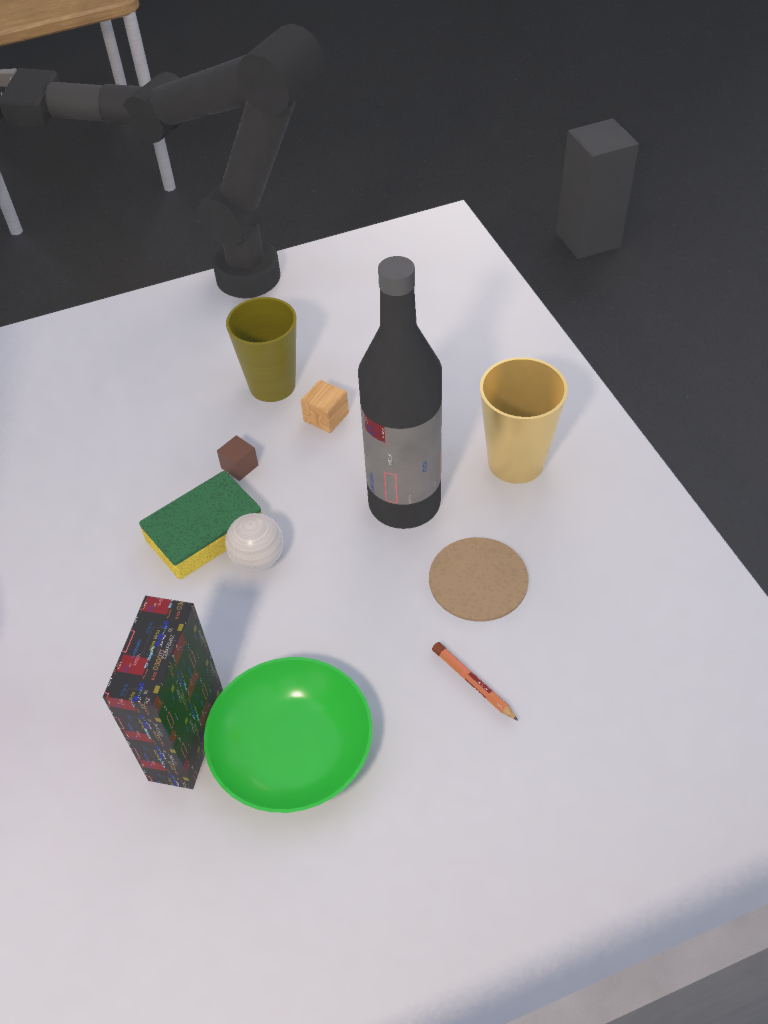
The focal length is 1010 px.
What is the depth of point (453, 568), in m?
0.99
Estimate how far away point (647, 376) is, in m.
2.02
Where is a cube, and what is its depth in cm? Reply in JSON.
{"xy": [325, 406], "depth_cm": 109.1}
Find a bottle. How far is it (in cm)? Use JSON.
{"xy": [401, 407], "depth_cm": 89.1}
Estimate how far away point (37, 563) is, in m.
1.02
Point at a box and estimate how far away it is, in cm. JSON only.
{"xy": [165, 691], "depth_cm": 76.4}
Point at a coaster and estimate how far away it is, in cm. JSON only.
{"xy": [478, 579], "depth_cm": 98.4}
